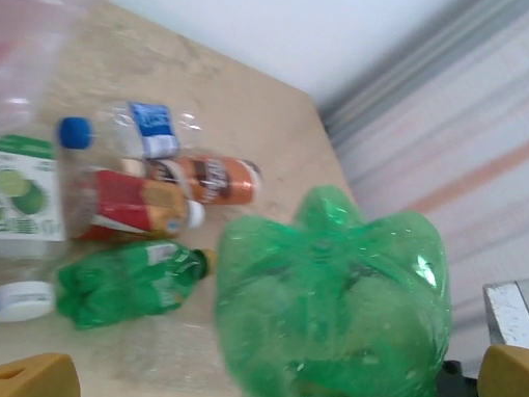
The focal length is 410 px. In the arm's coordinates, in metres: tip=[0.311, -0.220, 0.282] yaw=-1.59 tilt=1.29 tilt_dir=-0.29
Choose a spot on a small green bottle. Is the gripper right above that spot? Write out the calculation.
Small green bottle: pixel (124, 284)
Where the gripper would land: (274, 366)
Gap right in the picture ≈ 0.038 m, after correcting for the viewing angle (in raw pixels, the point is left of the landing spot)
Gap up in the picture ≈ 0.139 m
Picture right, in the arm's axes = (cos(yaw), sin(yaw)) = (cos(-1.59), sin(-1.59)) = (-0.019, -1.000)
Picture up, in the arm's axes = (-sin(yaw), cos(yaw)) = (1.000, -0.019)
Move = gap right × picture right + gap up × picture up = 0.038 × (-0.019, -1.000) + 0.139 × (1.000, -0.019) = (0.138, -0.041) m
New position = tip + move = (0.311, -0.220) + (0.138, -0.041) = (0.449, -0.261) m
Length of the move = √(0.138² + (-0.041)²) = 0.144 m
Lined up (within 0.02 m)? 0.144 ≥ 0.02, so no
